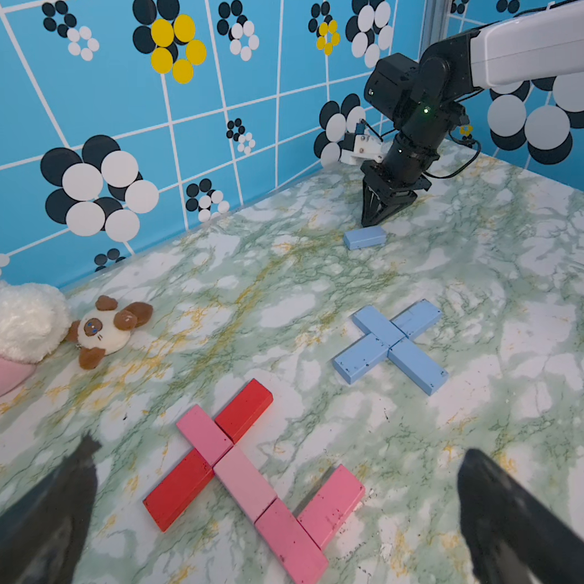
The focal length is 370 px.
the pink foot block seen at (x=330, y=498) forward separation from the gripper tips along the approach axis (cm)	14.3
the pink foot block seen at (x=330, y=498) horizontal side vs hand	right
